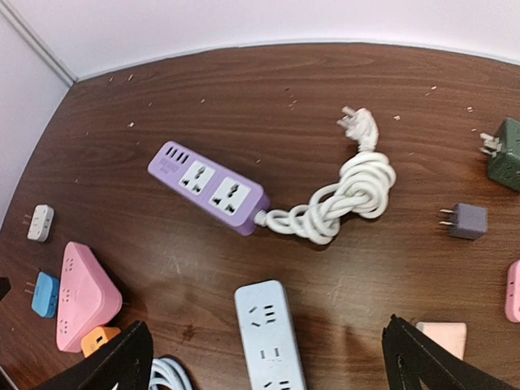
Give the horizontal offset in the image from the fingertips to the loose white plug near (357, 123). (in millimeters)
95 mm right
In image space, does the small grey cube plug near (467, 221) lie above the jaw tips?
Yes
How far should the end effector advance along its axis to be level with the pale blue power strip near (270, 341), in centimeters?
8.2 cm
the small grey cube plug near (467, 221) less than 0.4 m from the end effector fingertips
Yes
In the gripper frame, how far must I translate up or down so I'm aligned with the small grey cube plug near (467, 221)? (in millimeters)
22 mm down
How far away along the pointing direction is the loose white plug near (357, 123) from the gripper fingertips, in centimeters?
21.3 cm
